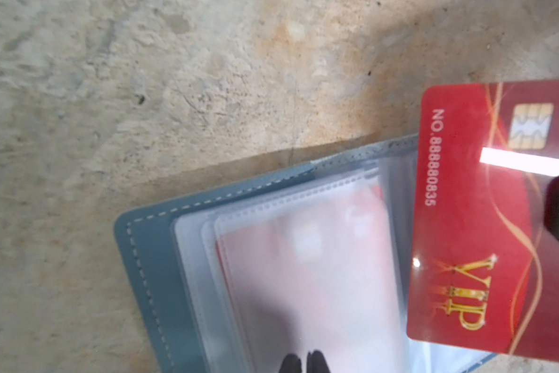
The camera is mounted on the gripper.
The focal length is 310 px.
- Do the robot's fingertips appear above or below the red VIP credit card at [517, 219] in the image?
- below
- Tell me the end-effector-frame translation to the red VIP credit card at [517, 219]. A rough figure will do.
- 6 centimetres right, then 4 centimetres up, then 2 centimetres forward
